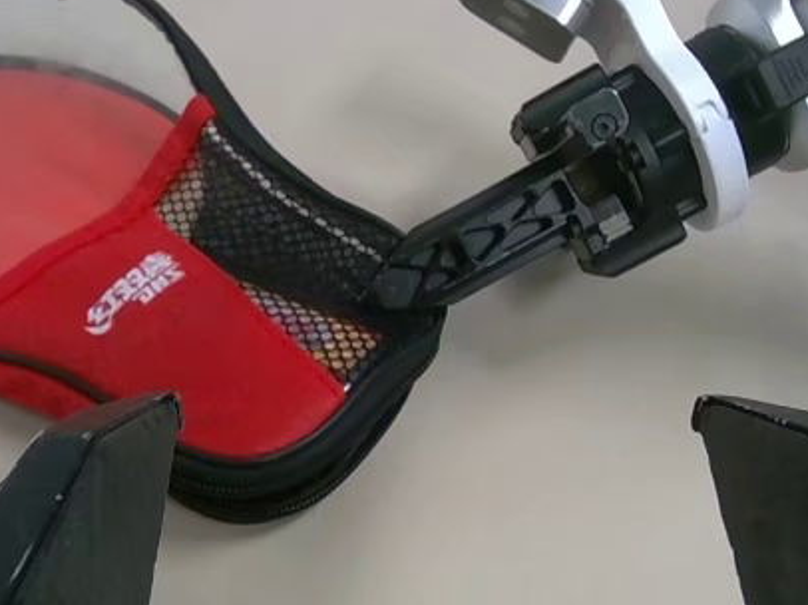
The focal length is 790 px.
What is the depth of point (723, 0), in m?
0.227
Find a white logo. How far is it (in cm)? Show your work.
Pixel: (136, 289)
Endpoints: (87, 324), (174, 260)
Size in pixels = sqrt((174 - 87)^2 + (324 - 260)^2) = 108 px
Actual size ≈ 3.6 cm
Depth = focal length * actual size / size in pixels = 790 * 3.6 / 108 = 26.3 cm
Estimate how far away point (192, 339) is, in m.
0.245
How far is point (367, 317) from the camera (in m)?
0.253
